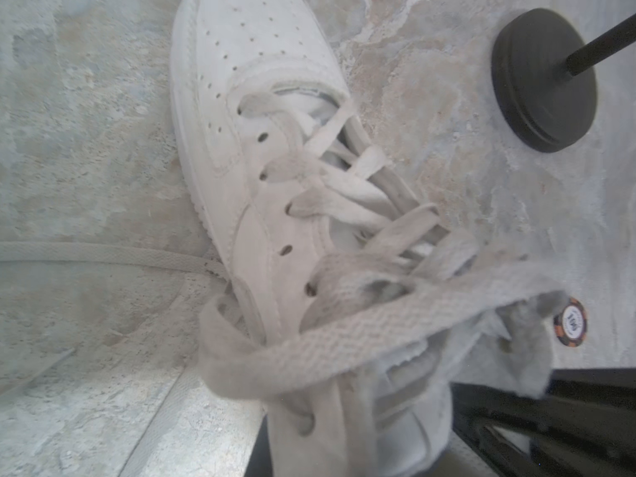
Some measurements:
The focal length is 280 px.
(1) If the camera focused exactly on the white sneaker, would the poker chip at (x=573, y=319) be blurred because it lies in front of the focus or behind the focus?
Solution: behind the focus
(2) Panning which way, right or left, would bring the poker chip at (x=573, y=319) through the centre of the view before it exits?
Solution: right
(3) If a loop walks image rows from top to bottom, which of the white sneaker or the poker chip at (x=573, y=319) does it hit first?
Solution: the white sneaker
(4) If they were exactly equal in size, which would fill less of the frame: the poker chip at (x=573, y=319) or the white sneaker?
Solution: the poker chip
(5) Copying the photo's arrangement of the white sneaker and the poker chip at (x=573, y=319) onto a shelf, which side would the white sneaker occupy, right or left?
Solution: left
